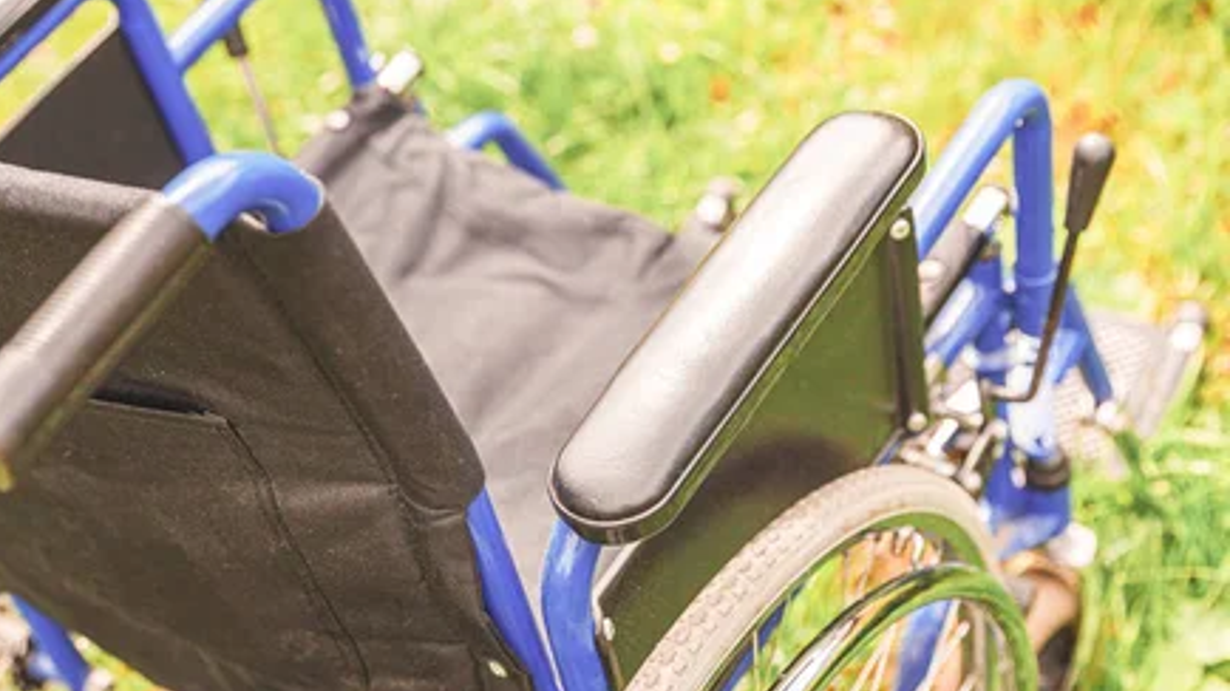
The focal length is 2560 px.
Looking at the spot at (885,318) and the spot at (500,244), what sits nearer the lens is the spot at (885,318).
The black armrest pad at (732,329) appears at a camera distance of 1.28 m.
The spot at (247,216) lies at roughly 1.11 m from the camera.
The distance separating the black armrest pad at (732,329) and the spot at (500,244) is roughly 0.50 m.
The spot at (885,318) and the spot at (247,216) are 0.50 m apart.
